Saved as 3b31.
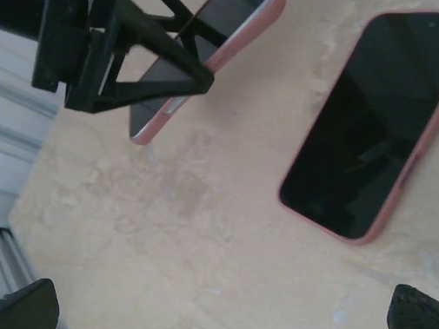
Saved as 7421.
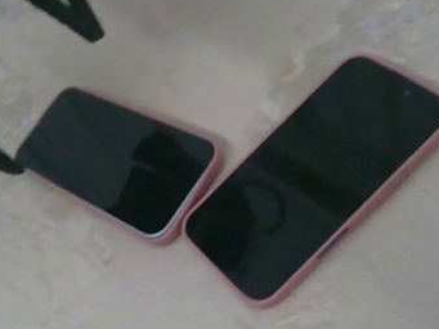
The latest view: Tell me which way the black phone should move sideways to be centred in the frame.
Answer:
right
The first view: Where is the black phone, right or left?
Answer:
right
